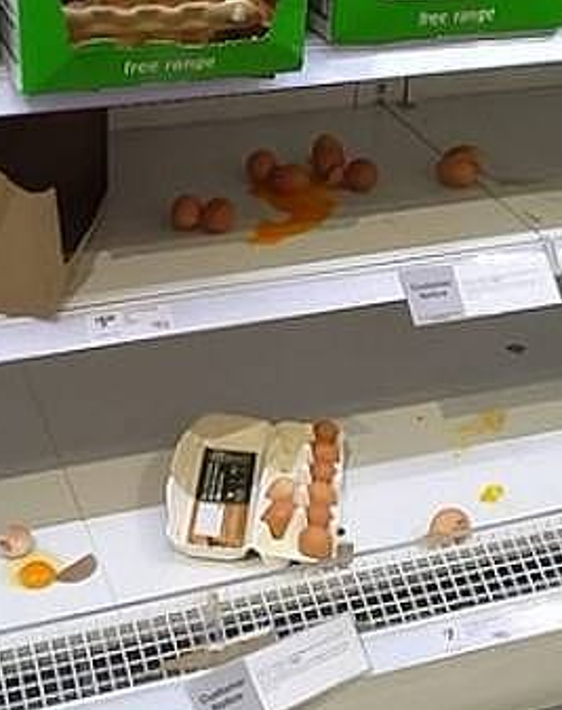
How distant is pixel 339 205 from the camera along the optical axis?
1553mm

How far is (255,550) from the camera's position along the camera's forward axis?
148 centimetres

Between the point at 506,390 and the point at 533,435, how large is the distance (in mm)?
94

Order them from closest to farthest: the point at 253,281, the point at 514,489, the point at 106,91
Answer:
the point at 106,91 → the point at 253,281 → the point at 514,489

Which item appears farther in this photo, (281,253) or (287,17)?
(281,253)

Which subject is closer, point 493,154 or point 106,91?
point 106,91

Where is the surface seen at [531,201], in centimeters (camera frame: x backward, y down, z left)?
(-159, -19, -30)

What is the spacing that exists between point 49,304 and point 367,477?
52 centimetres

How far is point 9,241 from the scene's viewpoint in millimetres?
1239

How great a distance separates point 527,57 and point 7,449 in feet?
2.56

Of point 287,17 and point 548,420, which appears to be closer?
point 287,17

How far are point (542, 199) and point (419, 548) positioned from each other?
446 millimetres

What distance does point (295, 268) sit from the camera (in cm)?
140

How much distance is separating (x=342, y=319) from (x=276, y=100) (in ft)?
1.07

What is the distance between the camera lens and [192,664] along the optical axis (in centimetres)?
137

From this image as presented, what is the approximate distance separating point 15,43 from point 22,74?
0.03 meters

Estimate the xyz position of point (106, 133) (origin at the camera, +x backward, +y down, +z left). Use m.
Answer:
(-1.49, -0.26, 0.20)

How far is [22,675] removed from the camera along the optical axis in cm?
135

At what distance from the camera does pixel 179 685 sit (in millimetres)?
1362

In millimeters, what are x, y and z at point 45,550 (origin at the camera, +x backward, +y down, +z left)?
(-1475, 218, 265)

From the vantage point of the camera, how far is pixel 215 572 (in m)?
1.46

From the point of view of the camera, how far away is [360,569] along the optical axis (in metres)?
1.49

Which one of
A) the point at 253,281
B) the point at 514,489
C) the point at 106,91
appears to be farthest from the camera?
the point at 514,489
